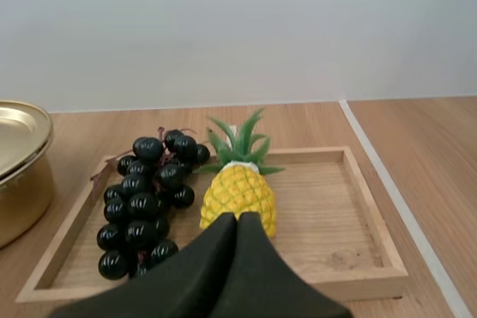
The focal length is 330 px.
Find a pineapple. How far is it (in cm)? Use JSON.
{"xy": [238, 189], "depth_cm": 24.1}
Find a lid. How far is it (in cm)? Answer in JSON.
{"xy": [26, 125], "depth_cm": 31.5}
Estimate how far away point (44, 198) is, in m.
0.304
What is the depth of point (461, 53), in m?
0.484
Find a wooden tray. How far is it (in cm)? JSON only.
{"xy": [332, 238], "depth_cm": 27.6}
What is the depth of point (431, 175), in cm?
35.7
